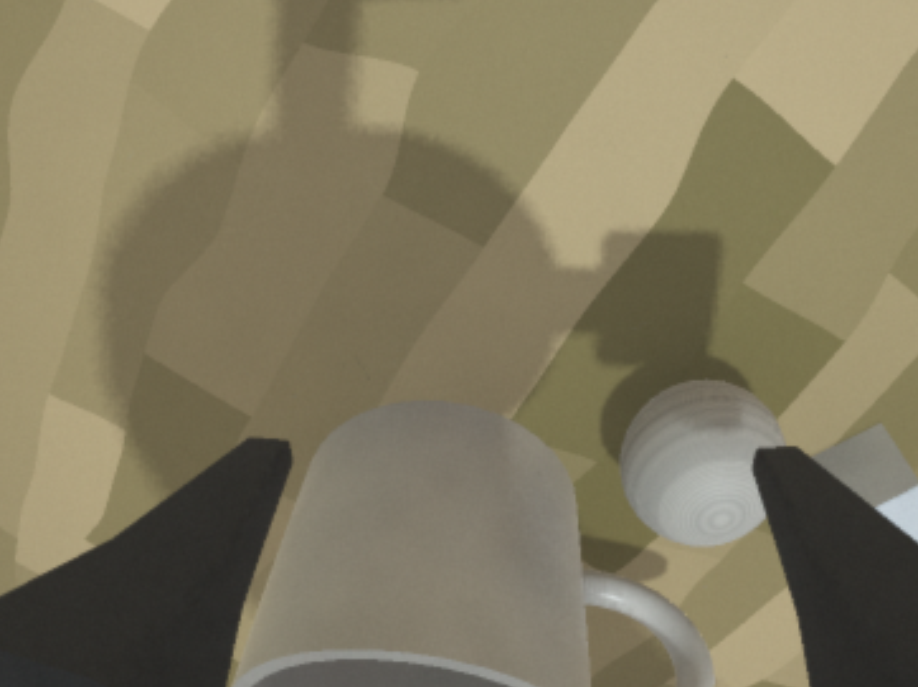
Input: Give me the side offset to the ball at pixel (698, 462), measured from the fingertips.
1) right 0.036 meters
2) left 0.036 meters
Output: 1) right 0.036 meters
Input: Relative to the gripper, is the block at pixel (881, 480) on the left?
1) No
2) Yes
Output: 1) No
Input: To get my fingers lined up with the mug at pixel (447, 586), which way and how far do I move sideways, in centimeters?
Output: left 1.4 centimeters
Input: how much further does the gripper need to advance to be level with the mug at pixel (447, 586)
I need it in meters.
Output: 0.006 meters
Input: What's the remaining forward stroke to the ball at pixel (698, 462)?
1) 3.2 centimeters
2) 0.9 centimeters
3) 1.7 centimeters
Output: 1) 3.2 centimeters
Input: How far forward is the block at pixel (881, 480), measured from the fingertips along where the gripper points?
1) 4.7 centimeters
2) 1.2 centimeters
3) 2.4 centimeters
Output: 1) 4.7 centimeters
